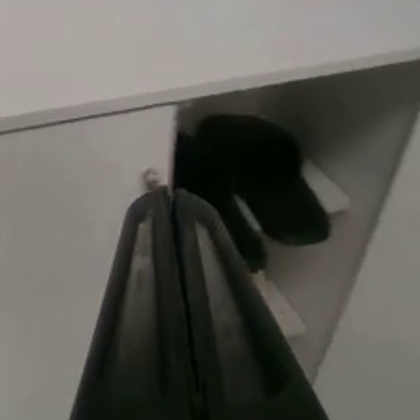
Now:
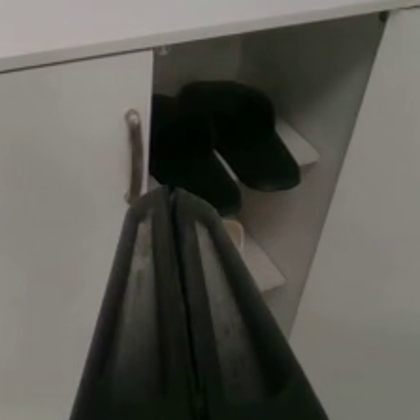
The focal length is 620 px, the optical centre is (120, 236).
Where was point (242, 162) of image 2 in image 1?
[265, 210]
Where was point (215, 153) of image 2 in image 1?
[236, 198]
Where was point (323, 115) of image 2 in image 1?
[356, 158]
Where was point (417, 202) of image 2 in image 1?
out of view
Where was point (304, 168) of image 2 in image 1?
[333, 216]
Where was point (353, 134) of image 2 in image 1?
[392, 185]
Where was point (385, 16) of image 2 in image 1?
out of view
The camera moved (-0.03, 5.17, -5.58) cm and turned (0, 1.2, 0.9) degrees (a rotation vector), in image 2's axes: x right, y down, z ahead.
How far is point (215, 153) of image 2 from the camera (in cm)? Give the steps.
Match in image 1: (236, 198)
Lens distortion: small
With the camera's turn undone = (236, 198) rotated by (0, -1.2, -0.9) degrees = (222, 196)
Shift in y = 196 - 153 = 43 px
Pixels from centre = 196 - 236 = -40 px
Depth = (focal length * move down - pixels from centre * move ahead) / shift = (620 * 5.17 - (-40) * (-5.58)) / 43 = (3205.4 - 223.2) / 43 = 2982.2 / 43 = 69.4 cm
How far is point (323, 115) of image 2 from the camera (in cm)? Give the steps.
Match in image 1: (356, 158)
Lens distortion: small
With the camera's turn undone = (356, 158) rotated by (0, -1.2, -0.9) degrees = (340, 155)
Shift in y = 155 - 115 = 40 px
Pixels from centre = 155 - 236 = -81 px
Depth = (focal length * move down - pixels from centre * move ahead) / shift = (620 * 5.17 - (-81) * (-5.58)) / 40 = (3205.4 - 451.98) / 40 = 2753.42 / 40 = 68.8 cm
